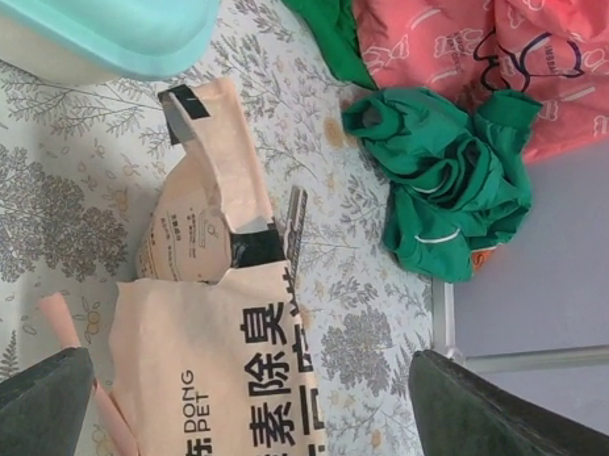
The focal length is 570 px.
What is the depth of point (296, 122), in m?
0.621
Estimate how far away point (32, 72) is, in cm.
37.9
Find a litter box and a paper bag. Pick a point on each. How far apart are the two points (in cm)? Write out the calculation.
Litter box: pixel (83, 24), depth ≈ 31.0 cm
Paper bag: pixel (212, 418), depth ≈ 29.6 cm
Difference across the image ≈ 22.6 cm
Depth difference = 31.0 − 29.6 = 1.4 cm
Distance = √(difference across the image² + depth difference²) = √(22.6² + 1.4²) = 22.6 cm
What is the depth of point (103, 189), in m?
0.420
